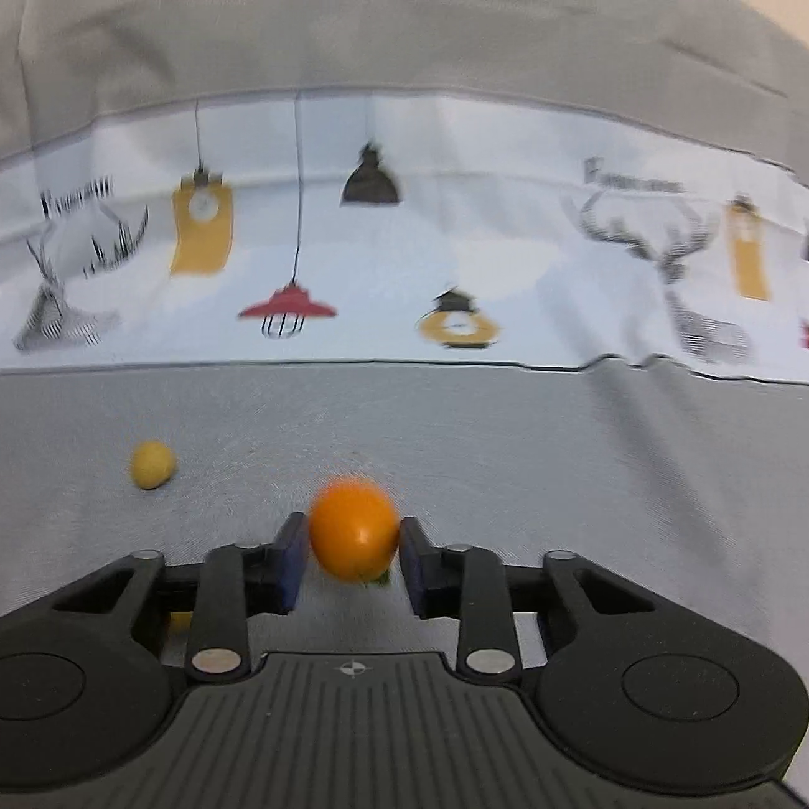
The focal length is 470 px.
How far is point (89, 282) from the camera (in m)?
0.413
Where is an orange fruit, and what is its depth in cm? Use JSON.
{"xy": [355, 536], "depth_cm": 12.5}
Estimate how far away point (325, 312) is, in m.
0.375
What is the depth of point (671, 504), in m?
0.224
